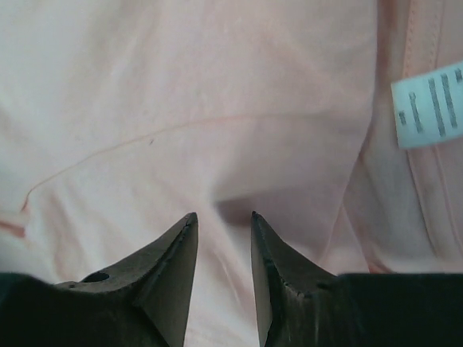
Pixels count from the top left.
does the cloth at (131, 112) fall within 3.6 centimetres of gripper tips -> no
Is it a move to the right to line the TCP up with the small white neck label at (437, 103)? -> yes
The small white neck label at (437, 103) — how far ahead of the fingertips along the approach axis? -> 15 millimetres
